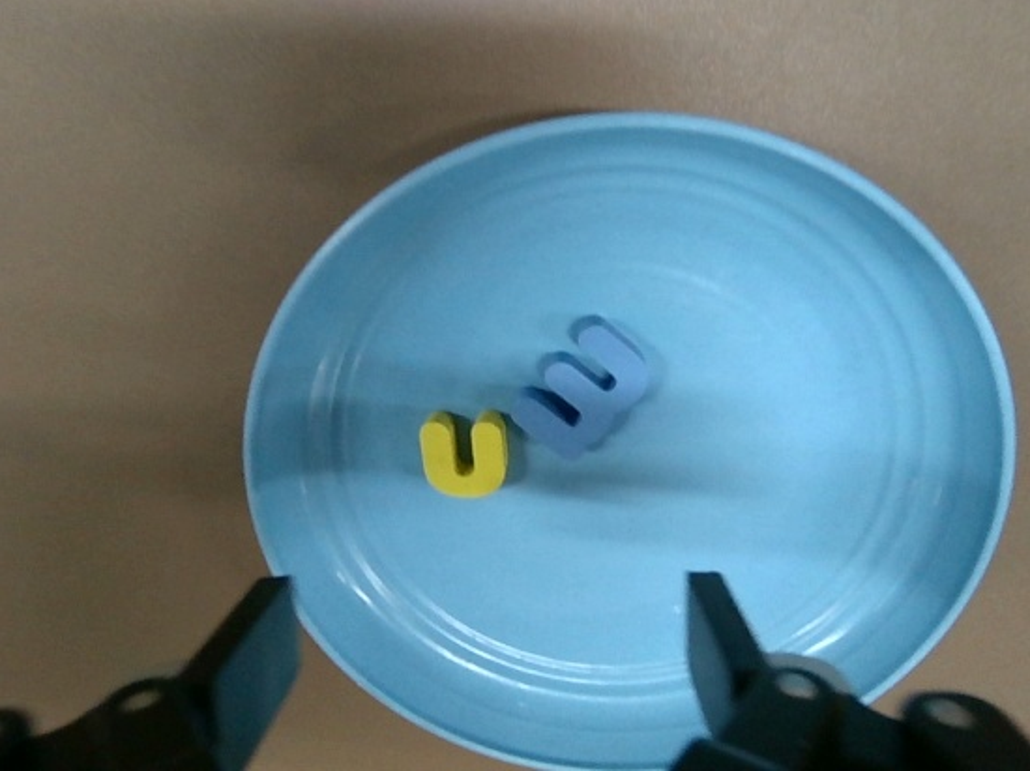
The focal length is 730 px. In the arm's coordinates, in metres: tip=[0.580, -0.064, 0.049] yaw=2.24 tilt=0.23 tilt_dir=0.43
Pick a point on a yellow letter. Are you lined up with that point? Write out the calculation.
Yellow letter: pixel (465, 481)
Spot straight below the gripper: (509, 479)
Error right in the image: about -0.012 m
Error up in the image: about 0.003 m
Image right, in the arm's axes = (cos(yaw), sin(yaw)) = (cos(2.24), sin(2.24)) = (-0.620, 0.784)
Image up, in the arm's axes = (-sin(yaw), cos(yaw)) = (-0.784, -0.620)
Move = error right * image right + error up * image up = -0.012 * (-0.620, 0.784) + 0.003 * (-0.784, -0.620) = (0.005, -0.011) m
Target = tip + move = (0.580, -0.064) + (0.005, -0.011) = (0.585, -0.075) m
Distance to move = sqrt(0.005^2 + (-0.011)^2) = 0.012 m
Lined up (within 0.02 m)? 0.012 < 0.02, so yes
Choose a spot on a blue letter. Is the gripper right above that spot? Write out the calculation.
Blue letter: pixel (585, 384)
Spot straight below the gripper: (509, 479)
Error right in the image: about 0.021 m
Error up in the image: about 0.032 m
Image right, in the arm's axes = (cos(yaw), sin(yaw)) = (cos(2.24), sin(2.24)) = (-0.620, 0.784)
Image up, in the arm's axes = (-sin(yaw), cos(yaw)) = (-0.784, -0.620)
Move = error right * image right + error up * image up = 0.021 * (-0.620, 0.784) + 0.032 * (-0.784, -0.620) = (-0.038, -0.003) m
Target = tip + move = (0.580, -0.064) + (-0.038, -0.003) = (0.542, -0.067) m
Distance to move = sqrt((-0.038)^2 + (-0.003)^2) = 0.038 m
Lined up (within 0.02 m)? 0.038 >= 0.02, so no
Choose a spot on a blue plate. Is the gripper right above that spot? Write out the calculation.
Blue plate: pixel (836, 343)
Spot straight below the gripper: (509, 479)
Error right in the image: about 0.086 m
Error up in the image: about 0.043 m
Image right, in the arm's axes = (cos(yaw), sin(yaw)) = (cos(2.24), sin(2.24)) = (-0.620, 0.784)
Image up, in the arm's axes = (-sin(yaw), cos(yaw)) = (-0.784, -0.620)
Move = error right * image right + error up * image up = 0.086 * (-0.620, 0.784) + 0.043 * (-0.784, -0.620) = (-0.087, 0.041) m
Target = tip + move = (0.580, -0.064) + (-0.087, 0.041) = (0.493, -0.023) m
Distance to move = sqrt((-0.087)^2 + 0.041^2) = 0.096 m
Lined up (within 0.02 m)? 0.096 >= 0.02, so no
